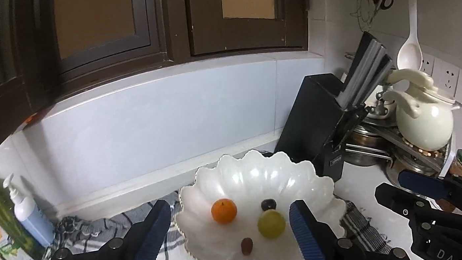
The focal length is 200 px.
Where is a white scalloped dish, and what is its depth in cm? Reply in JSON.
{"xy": [259, 176], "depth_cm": 41.9}
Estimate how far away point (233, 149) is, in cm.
47.7
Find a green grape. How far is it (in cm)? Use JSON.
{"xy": [271, 224], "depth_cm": 30.4}
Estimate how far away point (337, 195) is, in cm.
39.1
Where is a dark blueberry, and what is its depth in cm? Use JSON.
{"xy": [268, 204], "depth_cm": 35.8}
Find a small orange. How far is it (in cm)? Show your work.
Position in the image: (223, 210)
Edge pixels: (211, 213), (237, 209)
Size in pixels = sqrt((237 - 211)**2 + (213 - 209)**2) = 26 px
Actual size ~ 4.5 cm
Distance = focal length * actual size / size in pixels = 200 * 4.5 / 26 = 34.6 cm
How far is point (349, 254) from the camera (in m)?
0.064
